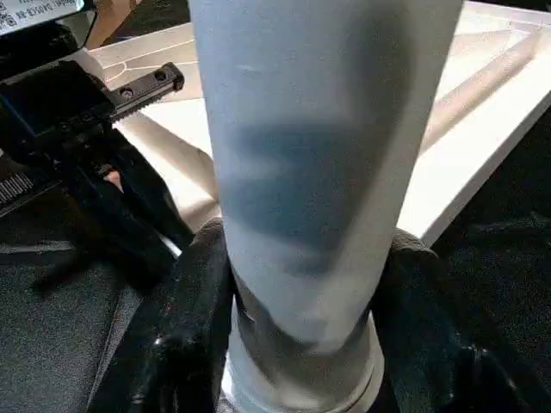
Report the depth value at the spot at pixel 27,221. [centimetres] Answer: ~24.4 centimetres.
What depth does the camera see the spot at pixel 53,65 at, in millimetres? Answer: ~164 millimetres.
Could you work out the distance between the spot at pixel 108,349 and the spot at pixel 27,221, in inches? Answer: ~5.2 inches.
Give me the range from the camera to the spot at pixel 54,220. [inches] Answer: ~9.6 inches.
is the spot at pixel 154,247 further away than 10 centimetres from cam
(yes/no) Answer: Yes.
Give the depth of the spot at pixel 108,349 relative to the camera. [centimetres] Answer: ~17.7 centimetres.
